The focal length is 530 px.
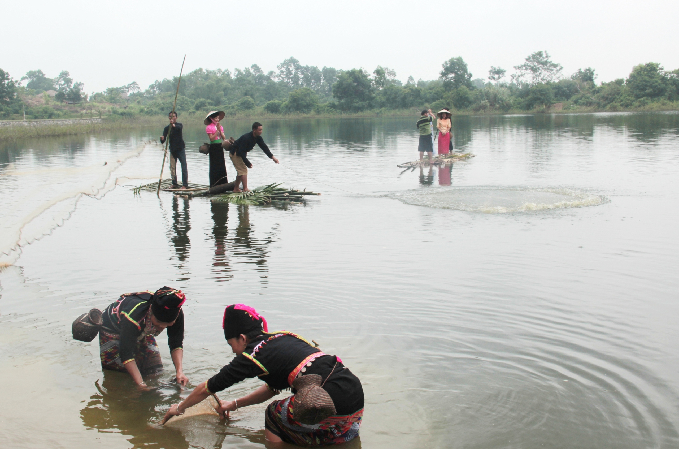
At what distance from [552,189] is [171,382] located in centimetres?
950

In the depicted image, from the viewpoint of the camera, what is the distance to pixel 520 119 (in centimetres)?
4806

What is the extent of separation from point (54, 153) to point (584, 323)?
24094mm

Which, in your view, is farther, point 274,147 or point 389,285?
point 274,147

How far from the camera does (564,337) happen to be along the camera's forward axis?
14.3 ft

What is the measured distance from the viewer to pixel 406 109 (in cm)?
6994

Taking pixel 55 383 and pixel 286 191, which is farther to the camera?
pixel 286 191

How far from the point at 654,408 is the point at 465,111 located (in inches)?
2555

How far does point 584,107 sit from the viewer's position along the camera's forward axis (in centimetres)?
6294

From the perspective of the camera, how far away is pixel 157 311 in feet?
11.1

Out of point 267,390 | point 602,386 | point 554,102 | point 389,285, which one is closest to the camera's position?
point 267,390

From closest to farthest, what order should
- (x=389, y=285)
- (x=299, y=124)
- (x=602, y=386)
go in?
1. (x=602, y=386)
2. (x=389, y=285)
3. (x=299, y=124)

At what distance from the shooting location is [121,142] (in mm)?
30391

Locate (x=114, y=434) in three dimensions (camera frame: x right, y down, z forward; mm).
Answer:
(-1391, 1302, 3311)

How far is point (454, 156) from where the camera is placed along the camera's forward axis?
58.3 feet

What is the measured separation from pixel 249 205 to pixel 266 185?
7.45 feet

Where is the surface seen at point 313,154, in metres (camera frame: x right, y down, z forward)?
(-1.06, -2.80, 21.41)

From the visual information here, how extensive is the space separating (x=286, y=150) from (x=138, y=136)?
17.7 m

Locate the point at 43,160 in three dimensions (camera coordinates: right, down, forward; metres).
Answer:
(-11.28, -2.44, 20.39)

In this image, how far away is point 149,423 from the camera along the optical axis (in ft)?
11.3

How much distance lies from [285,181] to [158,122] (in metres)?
44.0

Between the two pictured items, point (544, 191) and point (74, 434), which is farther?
point (544, 191)

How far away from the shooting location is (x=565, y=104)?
66.5 metres
